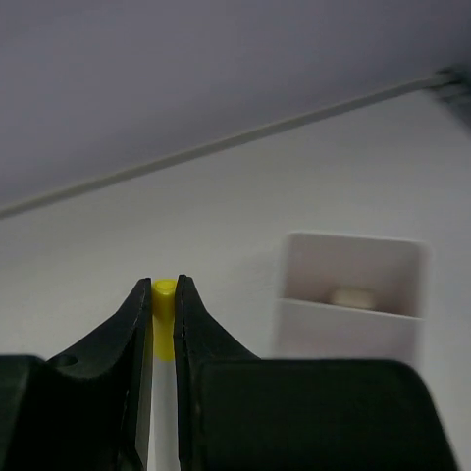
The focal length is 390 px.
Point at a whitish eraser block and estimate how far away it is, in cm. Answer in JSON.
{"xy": [349, 296], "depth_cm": 31.7}
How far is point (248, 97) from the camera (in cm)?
55.7
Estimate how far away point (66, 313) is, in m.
0.469
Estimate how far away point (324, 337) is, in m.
0.303
